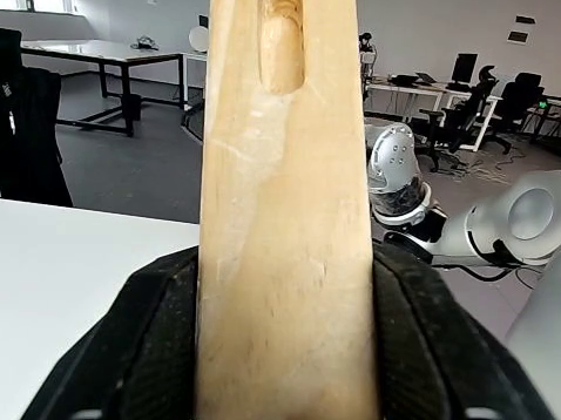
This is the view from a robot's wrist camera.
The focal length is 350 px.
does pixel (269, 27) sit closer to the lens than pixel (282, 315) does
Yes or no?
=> No
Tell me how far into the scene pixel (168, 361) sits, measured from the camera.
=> Approx. 6.2 cm
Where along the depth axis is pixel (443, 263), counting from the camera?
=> Approx. 44.6 cm
